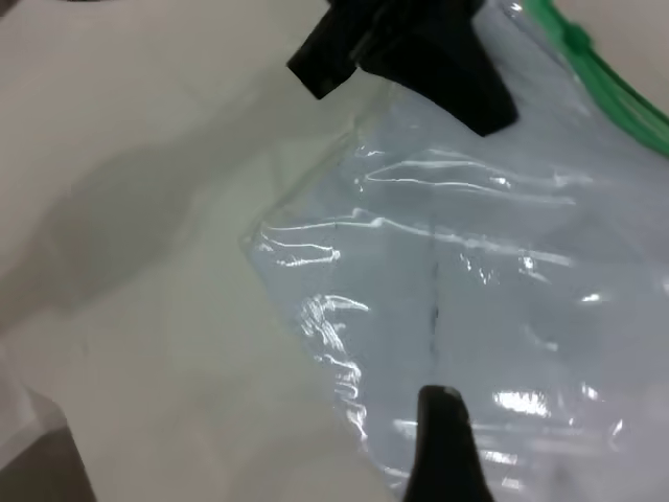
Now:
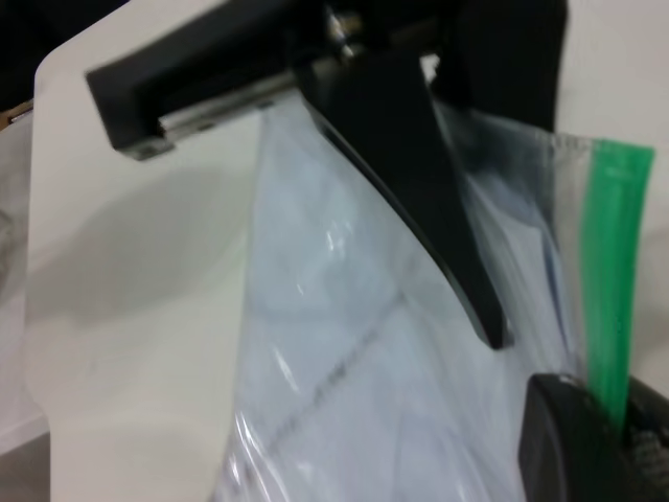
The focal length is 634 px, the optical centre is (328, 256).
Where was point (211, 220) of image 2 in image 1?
[172, 207]
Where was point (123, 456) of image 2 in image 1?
[151, 417]
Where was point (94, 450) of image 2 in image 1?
[121, 421]
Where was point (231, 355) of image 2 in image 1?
[226, 309]
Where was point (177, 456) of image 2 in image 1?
[201, 401]
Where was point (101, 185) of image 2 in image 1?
[52, 203]
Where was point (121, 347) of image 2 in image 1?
[120, 332]
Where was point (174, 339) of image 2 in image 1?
[168, 312]
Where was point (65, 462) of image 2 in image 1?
[96, 440]
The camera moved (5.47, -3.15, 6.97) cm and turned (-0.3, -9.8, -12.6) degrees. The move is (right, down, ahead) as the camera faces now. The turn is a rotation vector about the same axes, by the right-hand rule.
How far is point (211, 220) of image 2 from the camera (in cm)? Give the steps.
Match in image 1: (172, 207)
Lens distortion: small
Corrected for the turn = (172, 207) rotated by (0.3, 9.8, 12.6) degrees = (297, 185)
Disparity in x = 297 - 211 = 86 px
Pixels from centre = 297 - 328 = -31 px
Depth = (focal length × move right - pixels from centre × move ahead) / disparity = (634 × 5.47 - (-31) × 6.97) / 86 = (3467.98 - (-216.07)) / 86 = 3684.05 / 86 = 42.8 cm
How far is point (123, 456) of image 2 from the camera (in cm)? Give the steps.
Match in image 1: (151, 417)
Lens distortion: small
Corrected for the turn = (151, 417) rotated by (0.3, 9.8, 12.6) degrees = (234, 378)
Disparity in x = 234 - 123 = 111 px
Pixels from centre = 234 - 328 = -94 px
Depth = (focal length × move right - pixels from centre × move ahead) / disparity = (634 × 5.47 - (-94) × 6.97) / 111 = (3467.98 - (-655.18)) / 111 = 4123.16 / 111 = 37.1 cm
